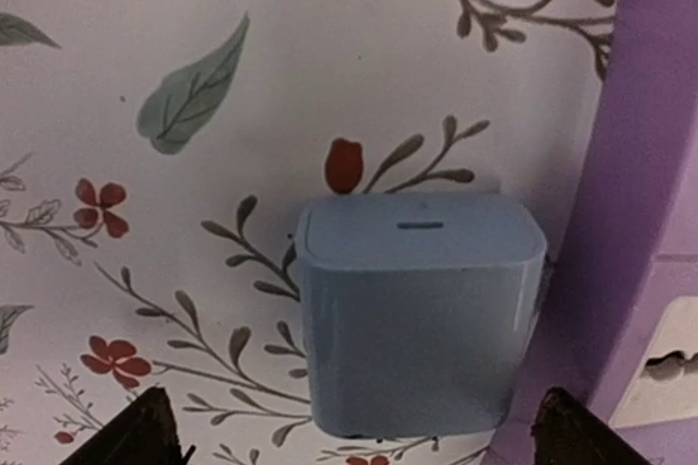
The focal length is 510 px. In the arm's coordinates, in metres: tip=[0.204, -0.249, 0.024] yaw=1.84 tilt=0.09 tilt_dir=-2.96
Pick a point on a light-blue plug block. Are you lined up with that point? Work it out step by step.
Light-blue plug block: pixel (421, 282)
Spot straight below the gripper: (356, 423)
Error right in the picture ~ 0.010 m
Error up in the picture ~ 0.037 m
Picture right, in the arm's axes = (cos(yaw), sin(yaw)) = (cos(1.84), sin(1.84)) = (-0.266, 0.964)
Picture up, in the arm's axes = (-sin(yaw), cos(yaw)) = (-0.964, -0.266)
Move = error right * picture right + error up * picture up = 0.010 * (-0.266, 0.964) + 0.037 * (-0.964, -0.266) = (-0.038, 0.000) m
Goal = tip + move = (0.204, -0.249) + (-0.038, 0.000) = (0.166, -0.249) m
Length of the move = sqrt((-0.038)**2 + 0.000**2) = 0.038 m
Lined up (within 0.02 m)? 0.038 >= 0.02, so no
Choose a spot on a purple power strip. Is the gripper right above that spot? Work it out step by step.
Purple power strip: pixel (644, 248)
Spot straight below the gripper: (356, 423)
Error right in the picture ~ 0.047 m
Error up in the picture ~ 0.042 m
Picture right, in the arm's axes = (cos(yaw), sin(yaw)) = (cos(1.84), sin(1.84)) = (-0.266, 0.964)
Picture up, in the arm's axes = (-sin(yaw), cos(yaw)) = (-0.964, -0.266)
Move = error right * picture right + error up * picture up = 0.047 * (-0.266, 0.964) + 0.042 * (-0.964, -0.266) = (-0.053, 0.034) m
Goal = tip + move = (0.204, -0.249) + (-0.053, 0.034) = (0.151, -0.215) m
Length of the move = sqrt((-0.053)**2 + 0.034**2) = 0.063 m
Lined up (within 0.02 m)? 0.063 >= 0.02, so no
